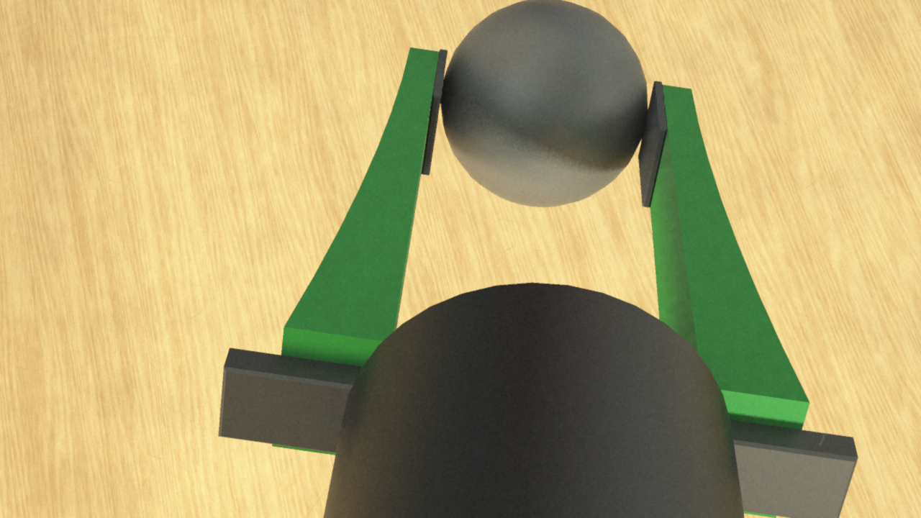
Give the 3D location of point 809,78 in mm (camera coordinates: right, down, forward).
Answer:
(336, -173, 1633)

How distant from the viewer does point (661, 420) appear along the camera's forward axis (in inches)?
8.43

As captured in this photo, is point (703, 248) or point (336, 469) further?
point (703, 248)

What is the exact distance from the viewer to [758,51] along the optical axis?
5.416 feet

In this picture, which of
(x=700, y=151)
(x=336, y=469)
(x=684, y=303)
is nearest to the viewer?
(x=336, y=469)

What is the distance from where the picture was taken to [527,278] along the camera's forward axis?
1527 millimetres

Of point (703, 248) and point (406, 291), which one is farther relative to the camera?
point (406, 291)

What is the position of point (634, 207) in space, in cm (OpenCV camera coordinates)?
(16.0, -4.7, 156.3)

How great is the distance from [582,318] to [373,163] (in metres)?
0.081

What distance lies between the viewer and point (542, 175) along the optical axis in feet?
1.106

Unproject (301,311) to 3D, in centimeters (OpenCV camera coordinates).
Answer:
(-2.4, 0.8, 25.2)

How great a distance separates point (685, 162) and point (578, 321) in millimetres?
97

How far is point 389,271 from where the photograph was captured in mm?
266

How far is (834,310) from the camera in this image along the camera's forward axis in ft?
4.938

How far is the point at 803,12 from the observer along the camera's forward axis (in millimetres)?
1674

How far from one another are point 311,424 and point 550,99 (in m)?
0.106

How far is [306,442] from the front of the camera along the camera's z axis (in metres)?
0.250

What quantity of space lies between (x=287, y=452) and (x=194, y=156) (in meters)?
0.320

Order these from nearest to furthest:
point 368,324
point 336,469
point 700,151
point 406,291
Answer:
point 336,469, point 368,324, point 700,151, point 406,291

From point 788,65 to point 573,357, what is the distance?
1.468m

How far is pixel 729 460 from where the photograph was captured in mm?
226

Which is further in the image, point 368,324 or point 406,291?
point 406,291

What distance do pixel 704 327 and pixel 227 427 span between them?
7.5cm
